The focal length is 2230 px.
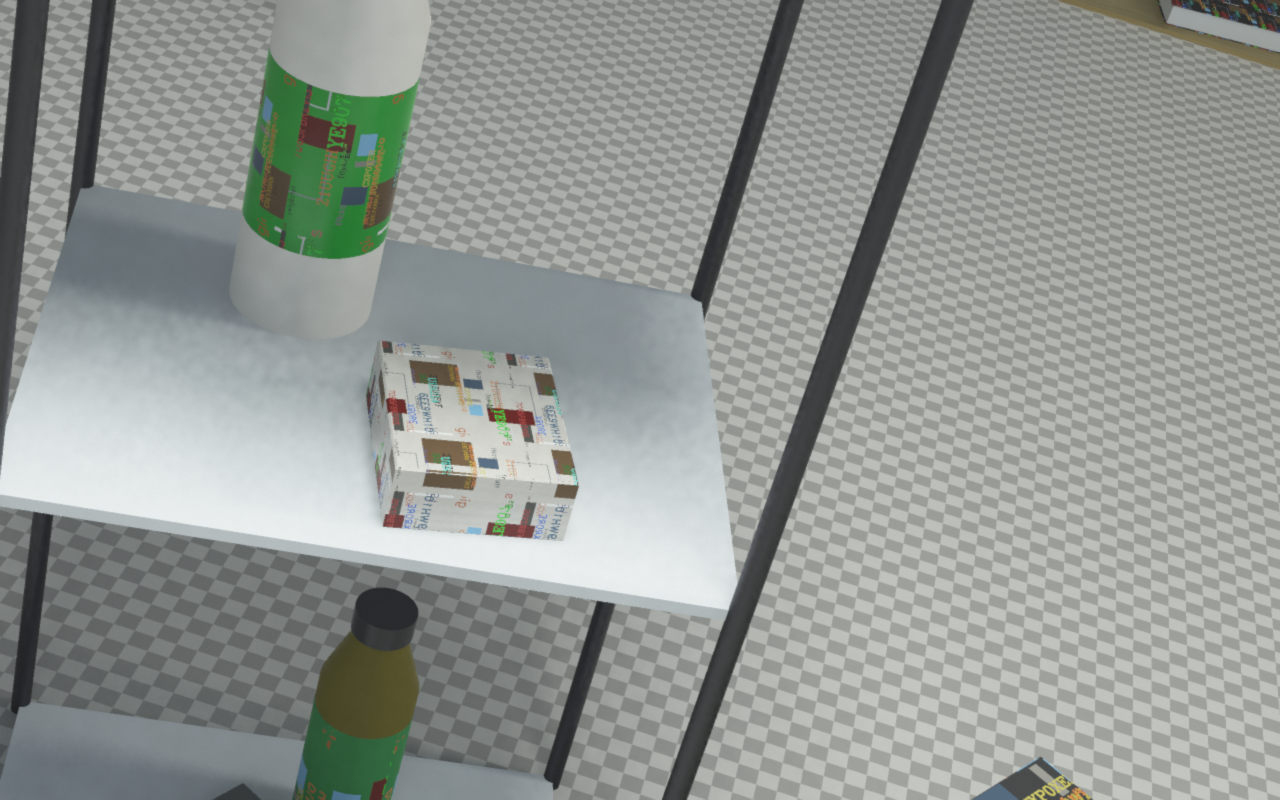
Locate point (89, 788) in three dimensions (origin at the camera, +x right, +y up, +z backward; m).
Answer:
(-0.275, -0.194, -1.110)

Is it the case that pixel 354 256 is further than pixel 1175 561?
No

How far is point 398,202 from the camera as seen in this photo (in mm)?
1654

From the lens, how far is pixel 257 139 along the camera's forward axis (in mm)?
887

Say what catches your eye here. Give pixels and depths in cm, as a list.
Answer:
- box [469, 442]: 84.0 cm

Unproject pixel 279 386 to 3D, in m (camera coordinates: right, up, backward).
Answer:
(-0.144, 0.005, -0.888)

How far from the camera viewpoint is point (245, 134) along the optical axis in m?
1.680

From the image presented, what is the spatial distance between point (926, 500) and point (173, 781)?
58.6 centimetres

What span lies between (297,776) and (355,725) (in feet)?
0.227

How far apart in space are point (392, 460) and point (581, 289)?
204 mm

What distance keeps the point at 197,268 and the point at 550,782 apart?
38.7 cm

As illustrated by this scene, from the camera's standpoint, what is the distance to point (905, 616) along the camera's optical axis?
1.396 m

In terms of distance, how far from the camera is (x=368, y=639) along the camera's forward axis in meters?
1.035

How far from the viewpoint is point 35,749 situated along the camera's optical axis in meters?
1.123

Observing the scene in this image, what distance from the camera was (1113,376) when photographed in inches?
67.04

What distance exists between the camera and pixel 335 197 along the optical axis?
2.892 ft

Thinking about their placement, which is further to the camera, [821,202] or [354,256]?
[821,202]

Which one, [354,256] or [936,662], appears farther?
[936,662]
